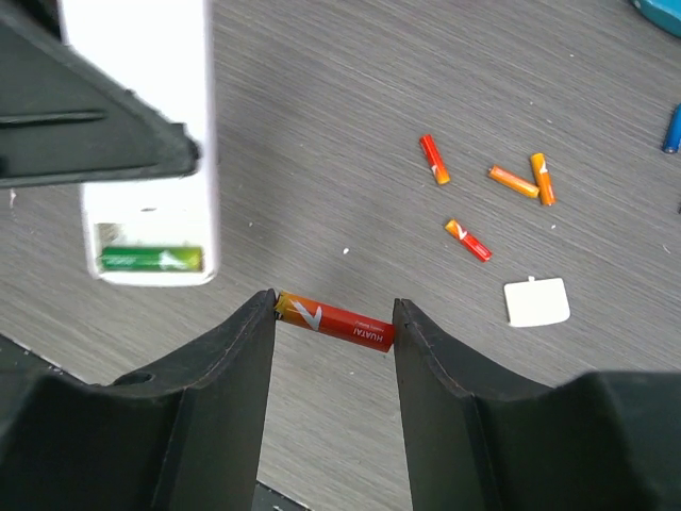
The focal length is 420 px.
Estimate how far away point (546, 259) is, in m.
0.34
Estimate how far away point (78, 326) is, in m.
0.33
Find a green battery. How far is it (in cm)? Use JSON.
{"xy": [176, 260], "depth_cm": 17.4}
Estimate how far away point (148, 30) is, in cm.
15.3
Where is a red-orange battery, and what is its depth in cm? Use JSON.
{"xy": [299, 311], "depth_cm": 14.4}
